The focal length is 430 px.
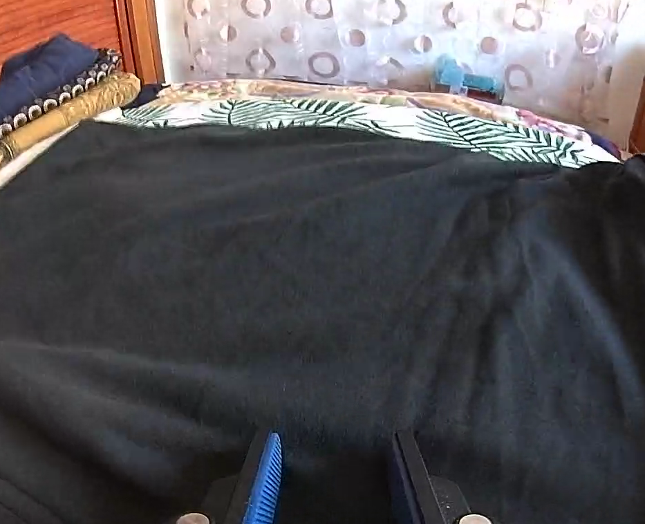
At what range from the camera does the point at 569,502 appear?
9.9 cm

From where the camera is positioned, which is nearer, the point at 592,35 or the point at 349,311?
the point at 349,311

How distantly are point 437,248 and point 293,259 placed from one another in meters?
0.066

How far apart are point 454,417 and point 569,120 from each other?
2108 millimetres

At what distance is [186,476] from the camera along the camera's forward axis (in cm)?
11.5

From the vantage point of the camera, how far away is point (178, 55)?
2.038 metres

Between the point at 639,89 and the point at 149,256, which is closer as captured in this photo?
the point at 149,256

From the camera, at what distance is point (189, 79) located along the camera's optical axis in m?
2.113

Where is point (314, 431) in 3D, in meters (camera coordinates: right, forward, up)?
(-0.003, 0.128, -0.053)

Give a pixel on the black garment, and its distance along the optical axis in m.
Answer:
(337, 294), 0.176 m

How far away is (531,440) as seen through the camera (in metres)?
0.118

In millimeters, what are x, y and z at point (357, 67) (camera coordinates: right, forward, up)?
(160, 1915, 947)

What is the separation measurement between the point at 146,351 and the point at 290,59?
6.844ft

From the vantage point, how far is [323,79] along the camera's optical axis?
1.986 m

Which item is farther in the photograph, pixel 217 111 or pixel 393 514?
pixel 217 111

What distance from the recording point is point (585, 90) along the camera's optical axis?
5.352ft

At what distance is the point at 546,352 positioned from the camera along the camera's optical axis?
0.142m

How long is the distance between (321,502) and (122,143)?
0.315m
